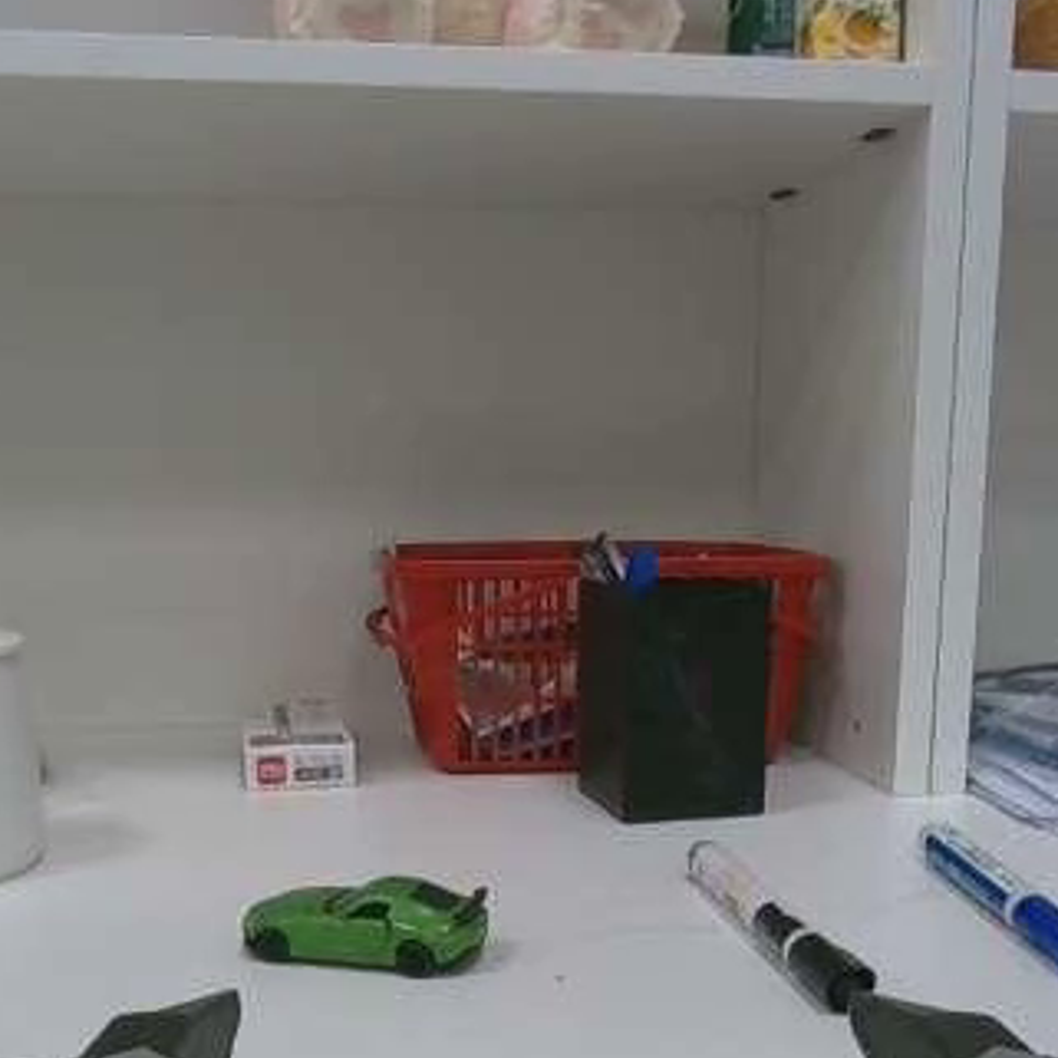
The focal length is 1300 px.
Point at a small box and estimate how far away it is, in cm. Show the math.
Pixel: (298, 746)
Endpoints: (245, 744), (354, 744)
Apparent span = 354 - 245 = 109 px
Real span ≈ 5.7 cm
Depth = focal length × real span / apparent span = 1300 × 5.7 / 109 = 68.0 cm
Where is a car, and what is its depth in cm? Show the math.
Pixel: (393, 924)
Endpoints: (245, 926), (486, 926)
Apparent span = 486 - 245 = 241 px
Real span ≈ 8.1 cm
Depth = focal length × real span / apparent span = 1300 × 8.1 / 241 = 43.7 cm
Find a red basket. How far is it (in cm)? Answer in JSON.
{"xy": [476, 614], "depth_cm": 66.7}
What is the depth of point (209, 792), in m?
0.669
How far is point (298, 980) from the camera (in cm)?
41.6
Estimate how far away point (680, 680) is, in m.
0.596
